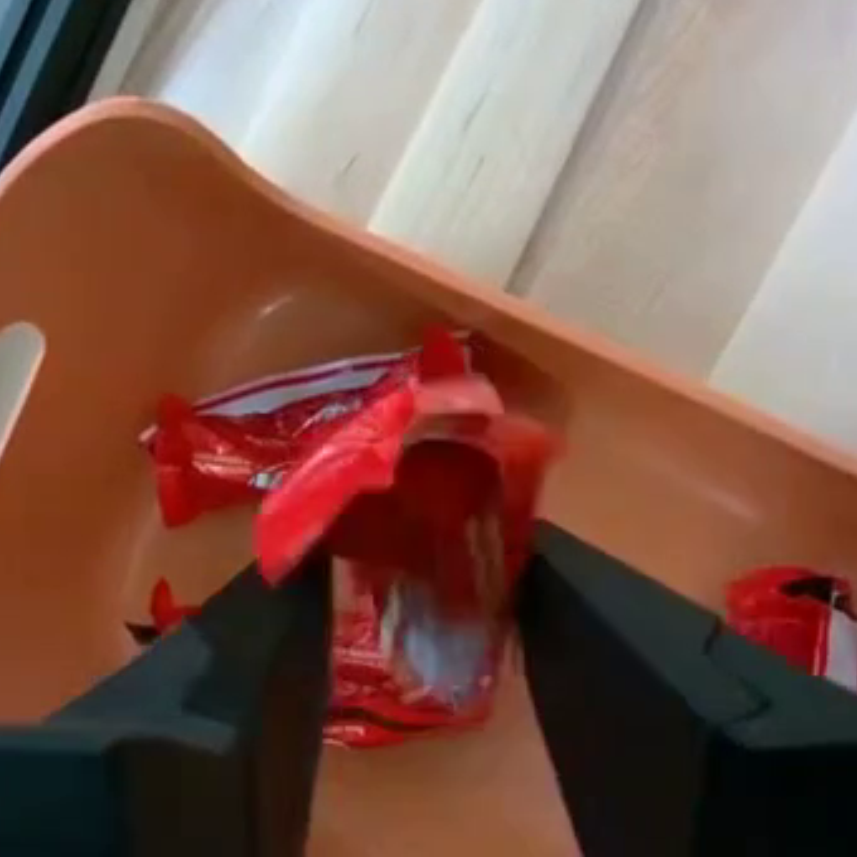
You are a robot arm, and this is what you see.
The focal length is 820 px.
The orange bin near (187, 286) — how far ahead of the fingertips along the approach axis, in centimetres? about 8.3 cm
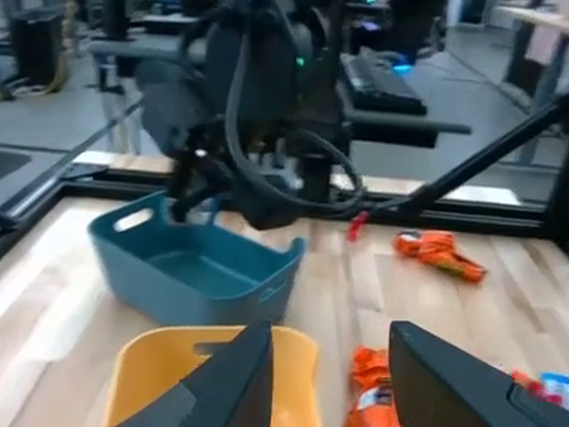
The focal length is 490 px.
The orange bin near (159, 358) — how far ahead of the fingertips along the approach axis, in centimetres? about 22.2 cm
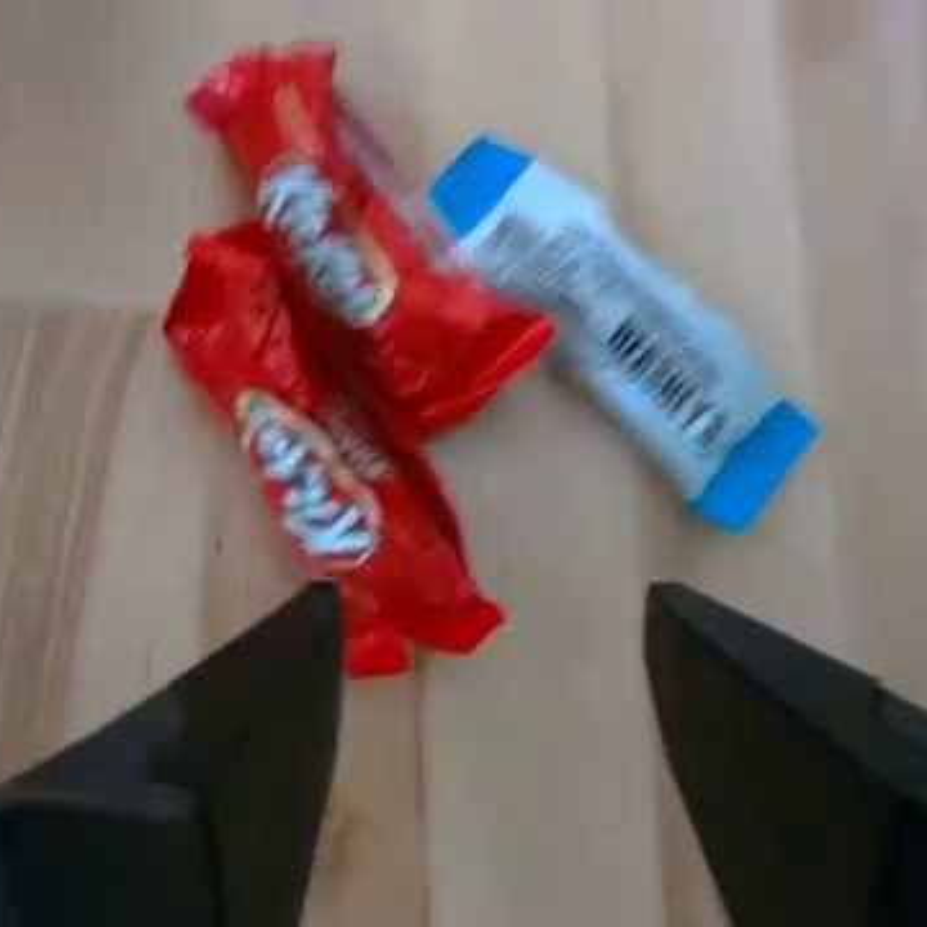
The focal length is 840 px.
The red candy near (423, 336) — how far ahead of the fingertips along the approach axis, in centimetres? about 5.4 cm
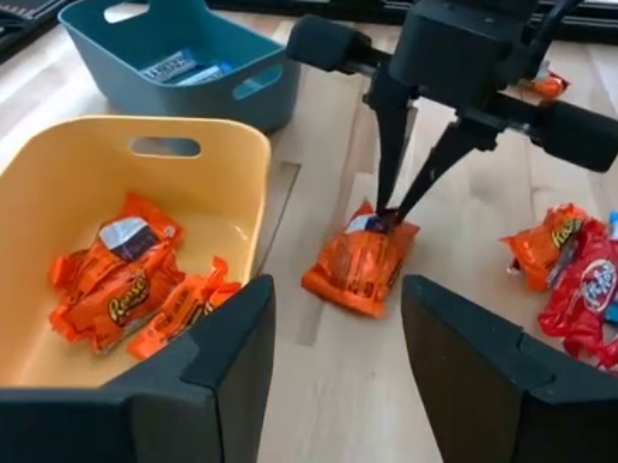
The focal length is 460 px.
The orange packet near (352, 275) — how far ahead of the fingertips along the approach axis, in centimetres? about 14.9 cm
